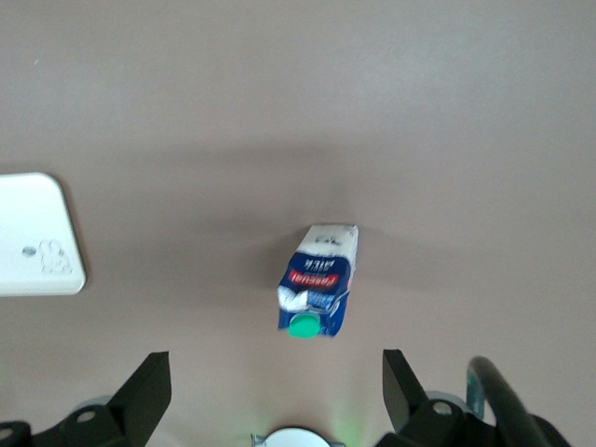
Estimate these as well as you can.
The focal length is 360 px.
Side to side, the width of the green cap is about 32 mm.
